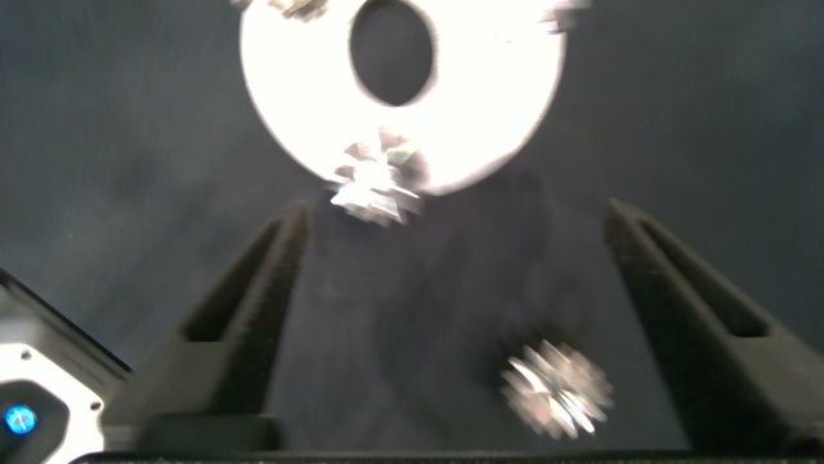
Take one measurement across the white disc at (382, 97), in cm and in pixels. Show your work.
Real size ~ 15.0 cm
Edge pixels: (251, 97), (551, 97)
Size in the image = 551 - 251 = 300 px
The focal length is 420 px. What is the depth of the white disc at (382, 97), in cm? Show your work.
Distance from the camera = focal length * real size / size in the image = 420 * 15.0 / 300 = 21.0 cm
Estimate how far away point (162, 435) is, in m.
0.063
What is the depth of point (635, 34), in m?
0.199
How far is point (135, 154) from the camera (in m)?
0.223
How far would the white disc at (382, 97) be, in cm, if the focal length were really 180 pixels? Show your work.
Distance from the camera = focal length * real size / size in the image = 180 * 15.0 / 300 = 9.0 cm
